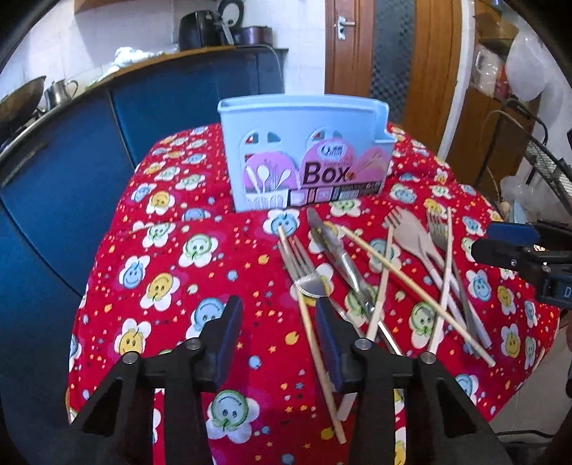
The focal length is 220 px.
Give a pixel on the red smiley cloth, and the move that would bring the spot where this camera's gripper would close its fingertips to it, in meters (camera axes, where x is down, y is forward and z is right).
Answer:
(172,272), offset (-0.010, 0.053, -0.099)

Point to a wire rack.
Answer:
[547,168]

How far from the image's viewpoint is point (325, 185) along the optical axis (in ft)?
0.729

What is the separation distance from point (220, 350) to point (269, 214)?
16.5 cm

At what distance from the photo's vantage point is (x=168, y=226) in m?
0.219

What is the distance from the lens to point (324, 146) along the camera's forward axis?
0.615ft

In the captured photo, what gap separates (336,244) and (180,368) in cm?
16.3

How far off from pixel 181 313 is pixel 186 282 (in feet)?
0.096

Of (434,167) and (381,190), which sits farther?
(434,167)

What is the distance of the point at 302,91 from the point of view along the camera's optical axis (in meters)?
1.260

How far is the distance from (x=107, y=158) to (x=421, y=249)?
685mm

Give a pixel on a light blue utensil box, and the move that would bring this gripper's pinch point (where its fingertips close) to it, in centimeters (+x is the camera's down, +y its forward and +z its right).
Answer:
(304, 154), offset (-11.8, 6.0, 2.2)

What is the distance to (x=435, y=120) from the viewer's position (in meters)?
1.018

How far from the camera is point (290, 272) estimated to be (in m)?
0.176

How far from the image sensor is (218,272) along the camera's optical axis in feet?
0.599

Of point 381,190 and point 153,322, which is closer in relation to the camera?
point 153,322

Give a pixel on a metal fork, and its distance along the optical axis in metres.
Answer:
[304, 272], 0.177 metres

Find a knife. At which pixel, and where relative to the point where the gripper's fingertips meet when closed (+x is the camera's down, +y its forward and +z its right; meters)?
(333, 250), offset (-0.029, 0.059, 0.046)

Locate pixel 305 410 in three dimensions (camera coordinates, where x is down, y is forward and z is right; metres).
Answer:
(0.106, 0.111, 0.015)

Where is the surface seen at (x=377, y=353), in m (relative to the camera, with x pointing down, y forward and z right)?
(0.041, 0.070, 0.036)

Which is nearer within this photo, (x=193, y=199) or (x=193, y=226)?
(x=193, y=226)

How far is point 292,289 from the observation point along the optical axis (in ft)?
0.562
